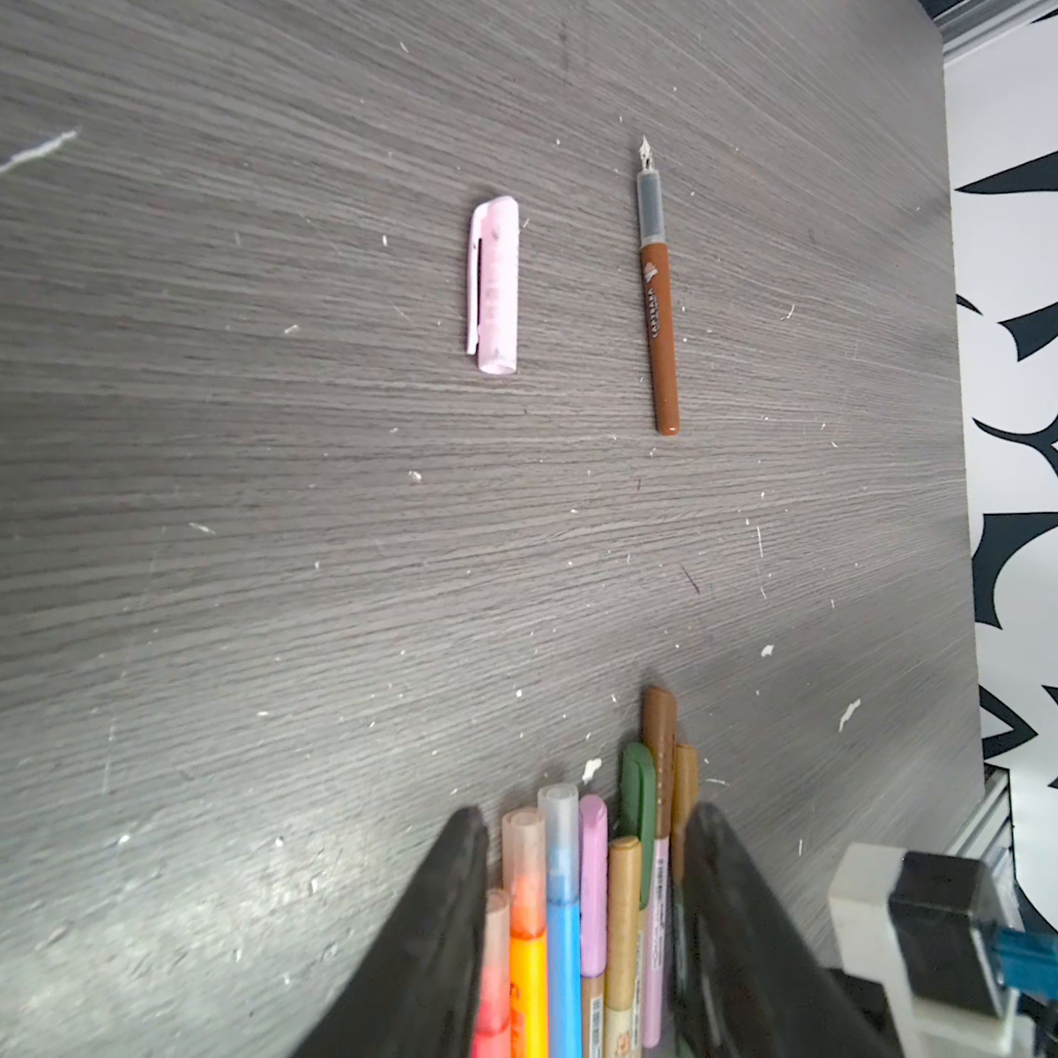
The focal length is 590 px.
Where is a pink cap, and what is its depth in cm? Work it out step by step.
Location: (492, 244)
Endpoints: (490, 374), (494, 199)
Span in pixels = √((494 - 490)² + (374 - 199)²) = 175 px
Physical span ≈ 5.8 cm
Depth = focal length · physical span / span in pixels = 590 · 5.8 / 175 = 19.6 cm
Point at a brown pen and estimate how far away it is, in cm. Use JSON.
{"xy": [651, 214], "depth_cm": 26.4}
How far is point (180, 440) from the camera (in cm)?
15.2
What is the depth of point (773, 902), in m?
0.072
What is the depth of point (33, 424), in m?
0.133
